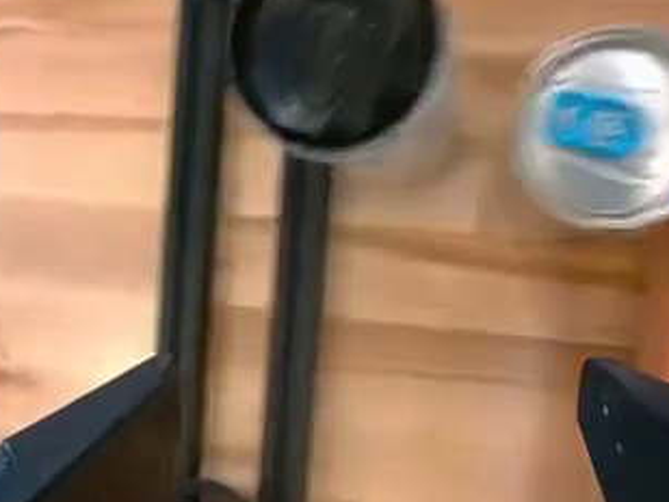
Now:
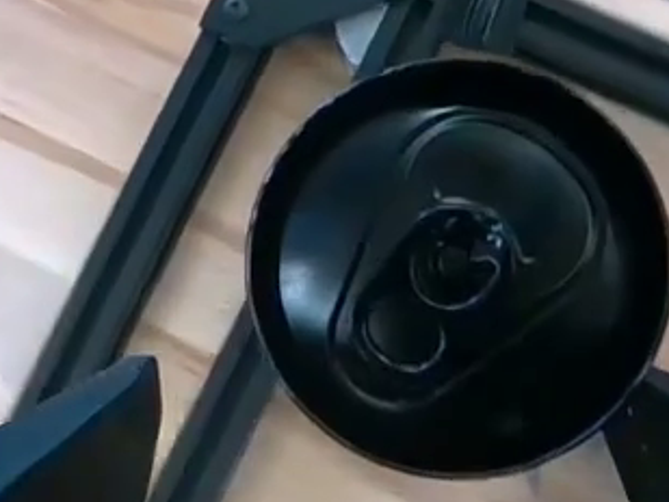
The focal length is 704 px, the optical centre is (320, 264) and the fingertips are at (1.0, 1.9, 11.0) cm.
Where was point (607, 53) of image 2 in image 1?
out of view
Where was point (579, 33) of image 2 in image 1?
out of view
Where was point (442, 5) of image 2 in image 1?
out of view
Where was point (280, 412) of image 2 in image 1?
[338, 238]
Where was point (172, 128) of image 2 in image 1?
[187, 72]
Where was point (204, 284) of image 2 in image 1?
[252, 171]
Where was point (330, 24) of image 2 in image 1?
out of view
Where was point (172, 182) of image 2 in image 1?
[200, 108]
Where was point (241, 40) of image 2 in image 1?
out of view
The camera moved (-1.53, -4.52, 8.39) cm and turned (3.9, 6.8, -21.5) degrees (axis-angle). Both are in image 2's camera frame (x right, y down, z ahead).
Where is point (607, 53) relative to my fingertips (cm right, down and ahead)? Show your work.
In image 1: out of view, so can't triangulate
Depth by eye ≈ 22.8 cm
Right of the camera = (x - centre x) · depth / focal length = (607 - 320) · 22.8 / 704 = 9.3 cm
Down from the camera = (y - centre y) · depth / focal length = (53 - 264) · 22.8 / 704 = -6.8 cm
From the fingertips = (right, down, depth) - fingertips = (9.3, -6.8, 22.8) - (1.0, 1.9, 11.0) = (8.3, -8.7, 11.8) cm
Between the fingers? no
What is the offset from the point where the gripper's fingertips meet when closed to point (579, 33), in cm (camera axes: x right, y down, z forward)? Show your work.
In image 1: out of view, so can't triangulate
Depth by eye ≈ 22.8 cm
Right of the camera ≈ 8.5 cm
Down from the camera ≈ -7.6 cm
From the fingertips = (right, down, depth) - fingertips = (8.5, -7.6, 22.8) - (1.0, 1.9, 11.0) = (7.5, -9.5, 11.8) cm
Between the fingers? no
